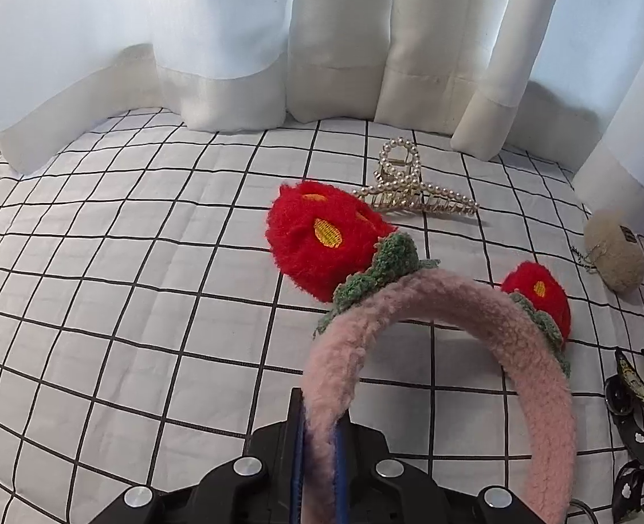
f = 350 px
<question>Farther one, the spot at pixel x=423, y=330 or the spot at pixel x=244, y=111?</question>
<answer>spot at pixel x=244, y=111</answer>
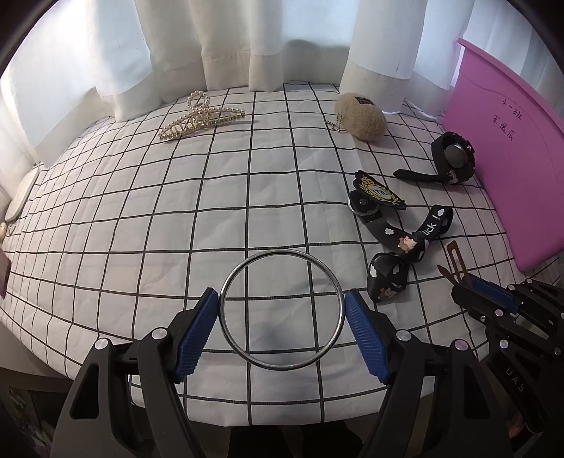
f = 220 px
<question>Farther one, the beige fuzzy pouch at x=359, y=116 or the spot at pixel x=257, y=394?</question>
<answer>beige fuzzy pouch at x=359, y=116</answer>
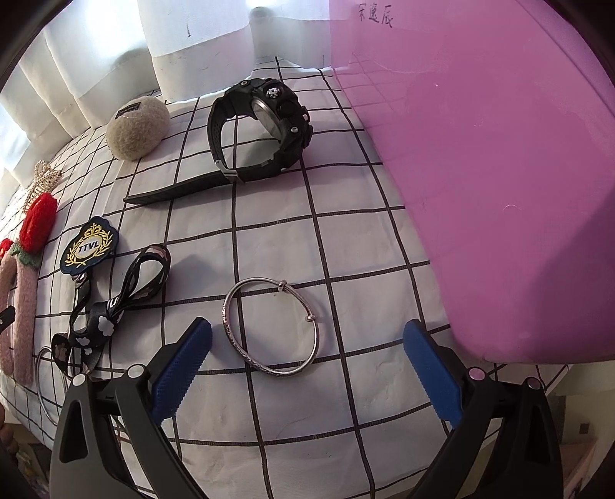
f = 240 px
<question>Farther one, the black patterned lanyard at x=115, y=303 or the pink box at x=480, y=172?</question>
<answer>black patterned lanyard</answer>
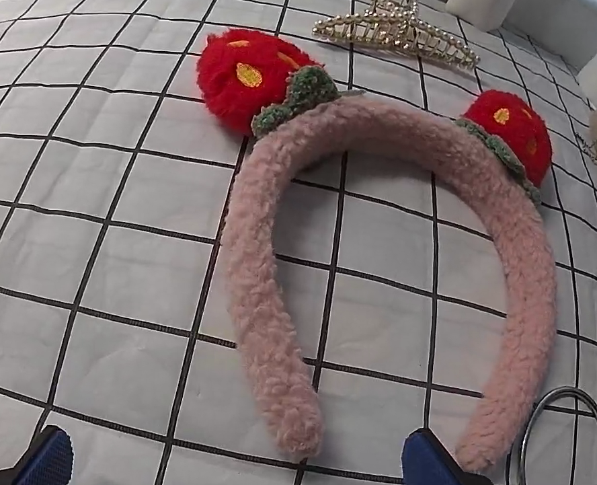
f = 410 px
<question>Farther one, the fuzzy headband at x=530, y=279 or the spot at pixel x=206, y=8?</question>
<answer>spot at pixel x=206, y=8</answer>
